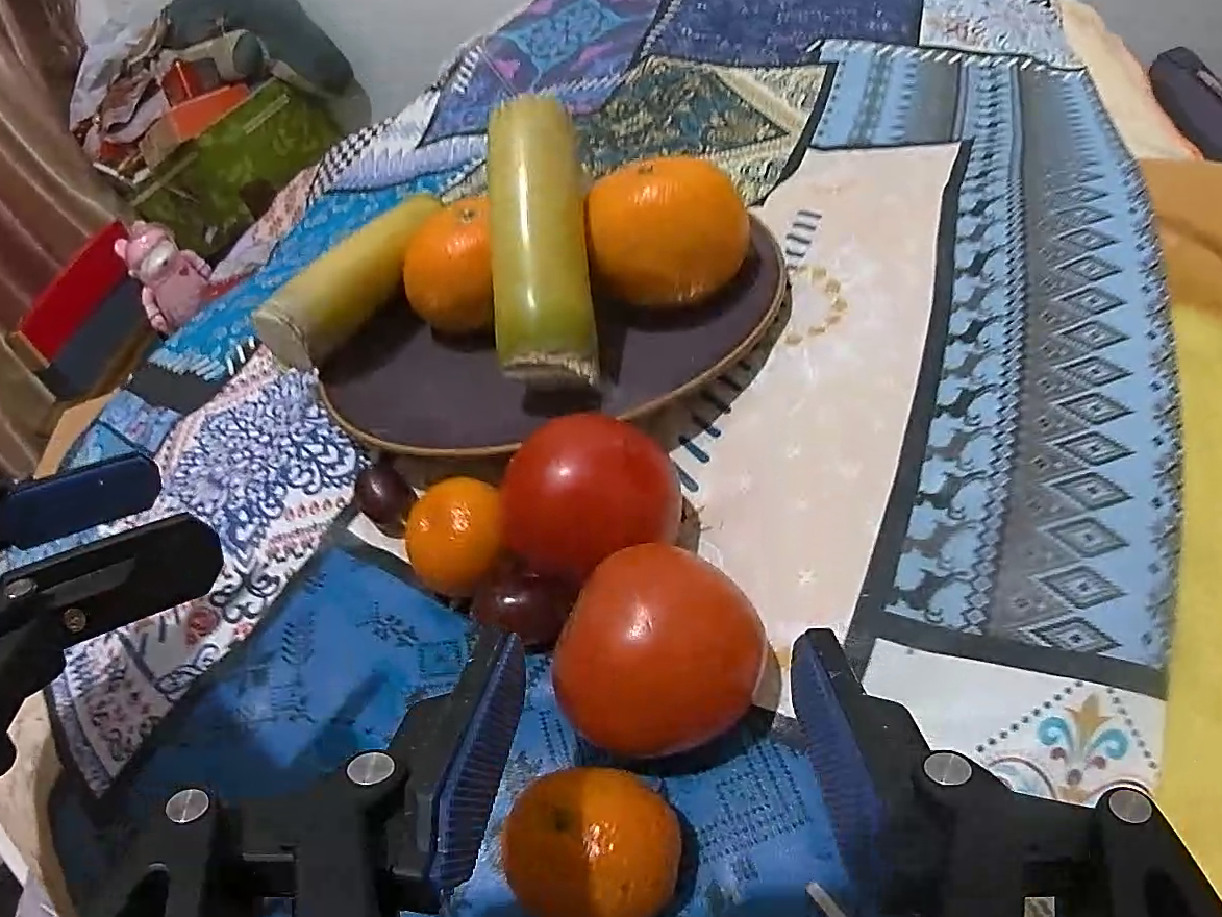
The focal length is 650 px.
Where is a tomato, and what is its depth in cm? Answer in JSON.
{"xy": [588, 488], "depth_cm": 15.3}
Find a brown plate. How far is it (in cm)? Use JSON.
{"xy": [402, 389], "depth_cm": 23.9}
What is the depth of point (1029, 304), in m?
0.186
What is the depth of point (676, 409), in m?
0.212
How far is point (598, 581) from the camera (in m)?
0.136
